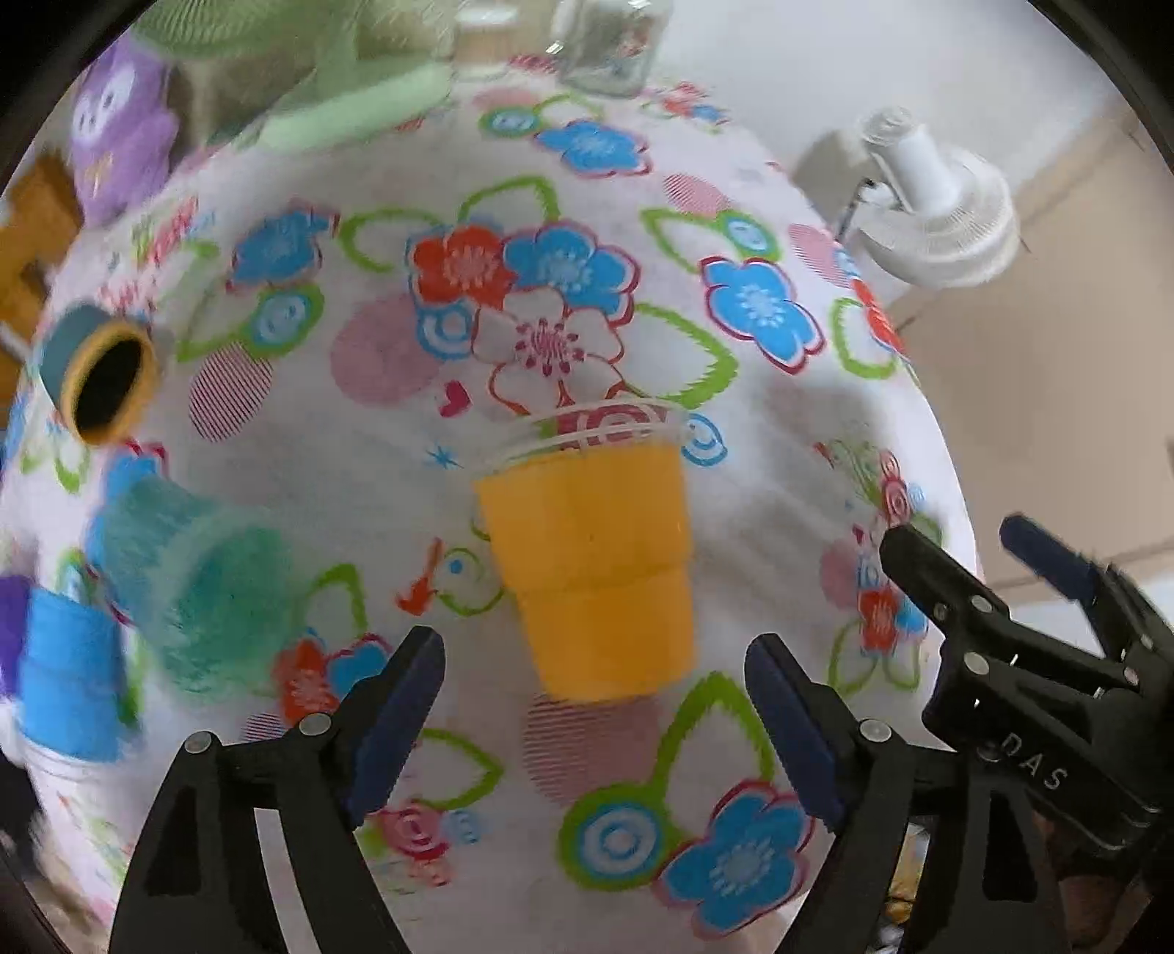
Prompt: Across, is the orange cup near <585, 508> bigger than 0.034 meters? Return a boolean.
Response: True

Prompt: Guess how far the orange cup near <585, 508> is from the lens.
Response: Its depth is about 11.4 centimeters.

